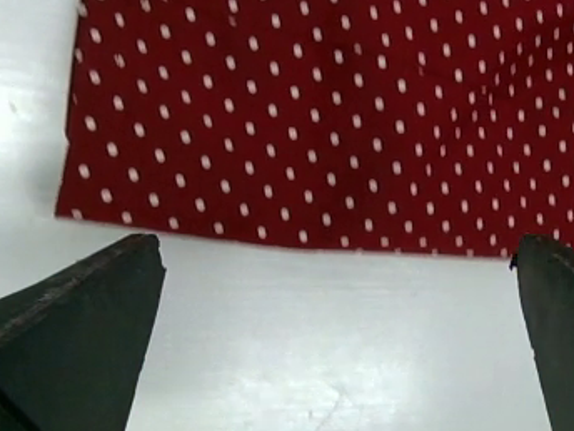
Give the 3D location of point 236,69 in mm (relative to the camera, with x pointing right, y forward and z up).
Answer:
(-21, 272, 61)

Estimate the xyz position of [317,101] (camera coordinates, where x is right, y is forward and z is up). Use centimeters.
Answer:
(1.4, 28.2, 5.0)

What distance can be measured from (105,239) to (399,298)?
5.26 inches

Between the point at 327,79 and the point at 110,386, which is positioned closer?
the point at 110,386

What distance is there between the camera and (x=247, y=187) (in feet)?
0.91

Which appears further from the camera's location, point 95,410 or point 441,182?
point 441,182

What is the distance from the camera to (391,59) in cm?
28.4

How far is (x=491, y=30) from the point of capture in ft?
0.96

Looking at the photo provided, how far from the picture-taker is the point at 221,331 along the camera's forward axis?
286mm

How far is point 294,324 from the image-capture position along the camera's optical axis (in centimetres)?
29.5

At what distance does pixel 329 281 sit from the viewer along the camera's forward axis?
29.7 centimetres

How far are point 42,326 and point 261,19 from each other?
0.652 ft

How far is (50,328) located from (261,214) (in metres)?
0.18

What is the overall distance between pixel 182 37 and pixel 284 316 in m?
0.13

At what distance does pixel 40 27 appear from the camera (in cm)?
25.6

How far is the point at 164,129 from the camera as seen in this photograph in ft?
0.88

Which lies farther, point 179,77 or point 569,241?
point 569,241

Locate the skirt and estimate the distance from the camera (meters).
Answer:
[443,17], 0.289 meters
